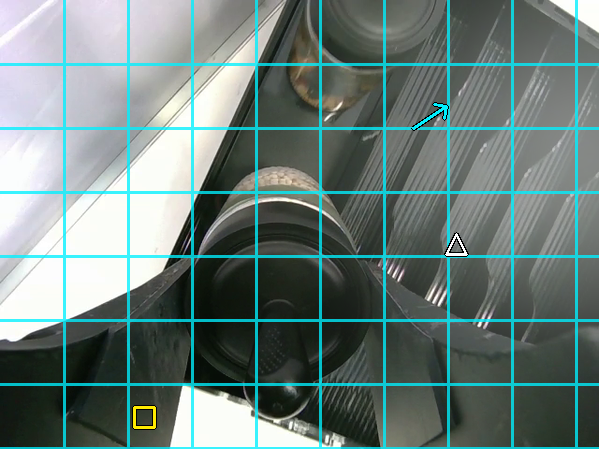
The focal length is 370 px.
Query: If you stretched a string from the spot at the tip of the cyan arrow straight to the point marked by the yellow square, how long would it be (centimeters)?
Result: 28.0
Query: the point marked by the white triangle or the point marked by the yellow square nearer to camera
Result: point marked by the yellow square
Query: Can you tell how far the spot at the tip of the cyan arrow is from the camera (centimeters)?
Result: 27.8
